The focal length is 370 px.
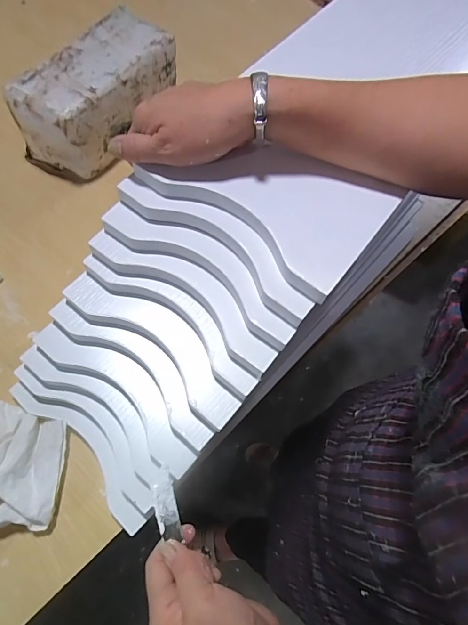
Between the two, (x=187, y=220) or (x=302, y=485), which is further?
(x=302, y=485)

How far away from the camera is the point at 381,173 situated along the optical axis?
0.314m

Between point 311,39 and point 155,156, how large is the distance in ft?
0.843

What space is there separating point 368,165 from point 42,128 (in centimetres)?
37.7

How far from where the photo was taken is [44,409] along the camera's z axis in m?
0.357

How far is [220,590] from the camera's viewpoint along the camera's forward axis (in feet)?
0.865

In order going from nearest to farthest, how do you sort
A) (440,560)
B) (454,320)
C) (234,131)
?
(454,320)
(440,560)
(234,131)

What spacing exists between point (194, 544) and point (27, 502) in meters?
0.866

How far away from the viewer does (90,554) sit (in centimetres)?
32.5

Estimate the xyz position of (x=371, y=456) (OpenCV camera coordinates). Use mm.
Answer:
(118, 126, 326)

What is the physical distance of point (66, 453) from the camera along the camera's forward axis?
35.0 cm

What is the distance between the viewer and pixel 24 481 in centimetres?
32.7

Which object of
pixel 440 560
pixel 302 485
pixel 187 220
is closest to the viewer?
pixel 440 560

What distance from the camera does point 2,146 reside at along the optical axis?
523 mm

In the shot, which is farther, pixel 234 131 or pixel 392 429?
pixel 392 429

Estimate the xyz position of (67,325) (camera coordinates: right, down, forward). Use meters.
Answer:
(-0.157, 0.013, 0.340)

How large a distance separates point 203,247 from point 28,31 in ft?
2.092

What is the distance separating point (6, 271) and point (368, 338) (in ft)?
4.469

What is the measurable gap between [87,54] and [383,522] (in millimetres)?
595

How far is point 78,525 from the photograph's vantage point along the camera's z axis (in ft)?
1.092

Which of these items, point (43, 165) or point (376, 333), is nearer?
point (43, 165)

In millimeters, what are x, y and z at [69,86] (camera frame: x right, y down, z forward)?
(-195, -264, 445)

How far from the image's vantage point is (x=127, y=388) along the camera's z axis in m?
0.338
